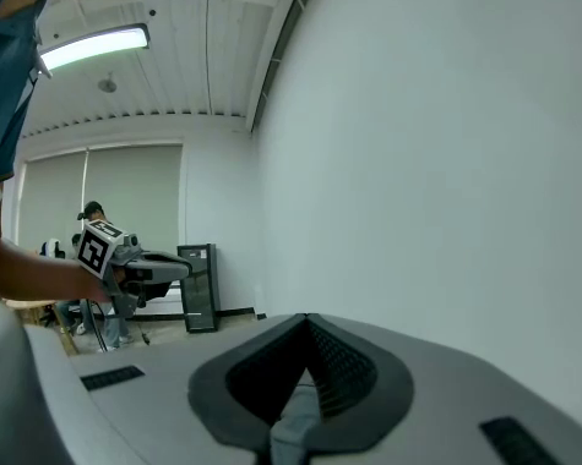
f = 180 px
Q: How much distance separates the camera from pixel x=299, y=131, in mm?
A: 961 mm from the camera.
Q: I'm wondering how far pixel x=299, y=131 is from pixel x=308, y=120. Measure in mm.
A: 117 mm
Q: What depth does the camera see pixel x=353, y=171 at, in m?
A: Approximately 0.544 m.
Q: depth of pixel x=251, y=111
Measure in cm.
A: 214.9 cm, roughly.
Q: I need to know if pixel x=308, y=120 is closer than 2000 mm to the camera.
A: yes
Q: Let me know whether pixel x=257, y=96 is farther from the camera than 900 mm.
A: yes
